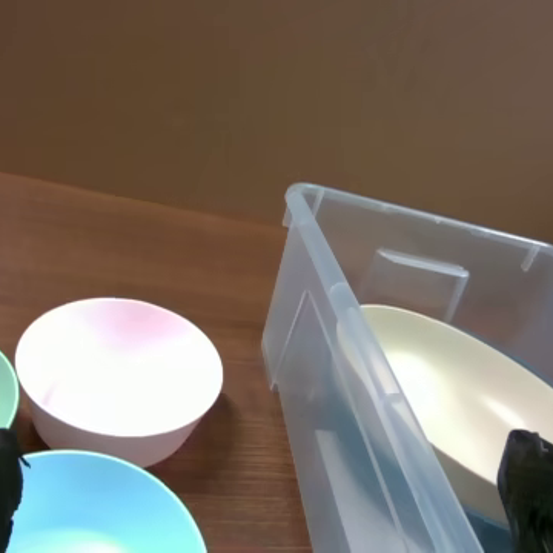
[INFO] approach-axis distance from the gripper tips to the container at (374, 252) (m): 0.315
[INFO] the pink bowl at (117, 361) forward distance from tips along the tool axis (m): 0.213
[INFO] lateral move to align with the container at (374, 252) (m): 0.092 right
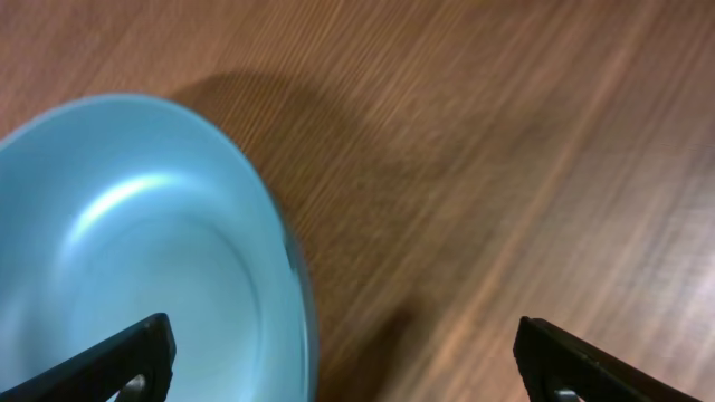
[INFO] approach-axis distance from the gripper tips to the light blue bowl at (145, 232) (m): 0.093
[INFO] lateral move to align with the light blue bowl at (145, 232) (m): 0.111 left
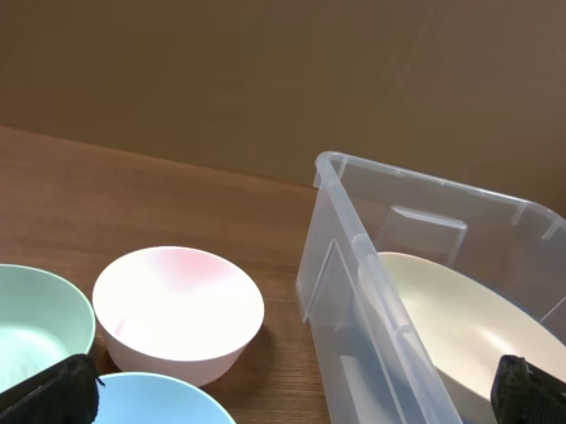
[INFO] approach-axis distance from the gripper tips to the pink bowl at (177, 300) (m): 0.212
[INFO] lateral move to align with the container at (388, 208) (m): 0.092 right
